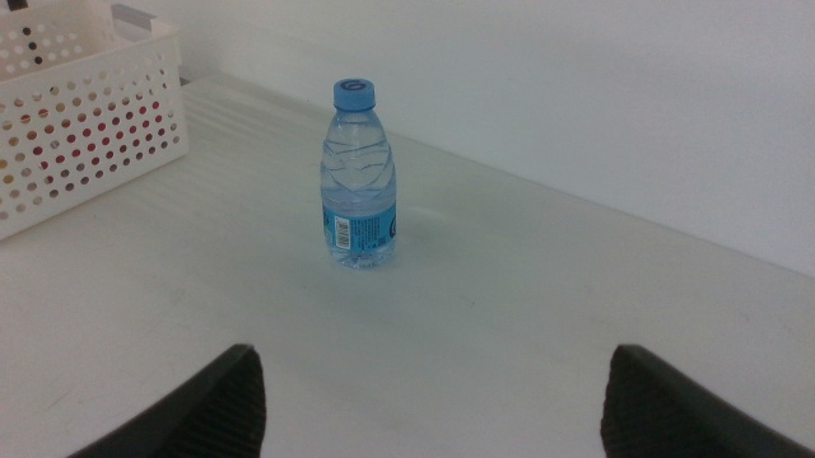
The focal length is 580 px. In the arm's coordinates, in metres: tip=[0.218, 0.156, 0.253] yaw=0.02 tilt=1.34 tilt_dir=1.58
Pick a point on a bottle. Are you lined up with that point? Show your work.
Bottle: at (358, 180)
Where the gripper would land if it went straight down: below the picture
Gap right in the picture ~ -0.042 m
Gap up in the picture ~ 0.322 m
Picture right, in the arm's axes = (cos(yaw), sin(yaw)) = (cos(0.02), sin(0.02)) = (1.000, 0.020)
Picture up, in the arm's axes = (-sin(yaw), cos(yaw)) = (-0.020, 1.000)
Move = gap right * picture right + gap up * picture up = -0.042 * (1.000, 0.020) + 0.322 * (-0.020, 1.000) = (-0.048, 0.321) m
Goal = tip + move = (0.218, 0.156) + (-0.048, 0.321) = (0.170, 0.477) m
Distance to move = sqrt((-0.048)**2 + 0.321**2) = 0.325 m
Lined up (within 0.02 m)? 0.325 >= 0.02, so no
